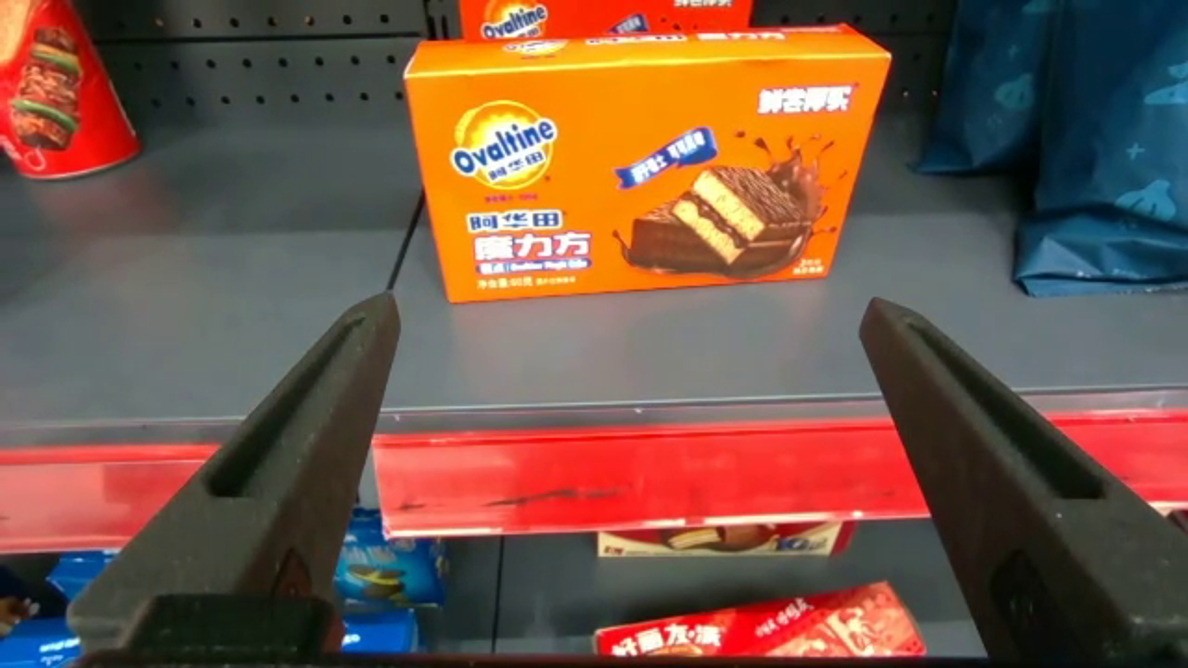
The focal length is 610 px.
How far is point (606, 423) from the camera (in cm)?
22.7
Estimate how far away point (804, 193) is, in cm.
25.4
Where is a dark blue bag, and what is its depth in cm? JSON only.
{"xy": [1096, 149], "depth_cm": 26.9}
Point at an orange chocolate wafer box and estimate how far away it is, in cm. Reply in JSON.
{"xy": [641, 158], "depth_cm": 23.9}
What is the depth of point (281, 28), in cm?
41.4
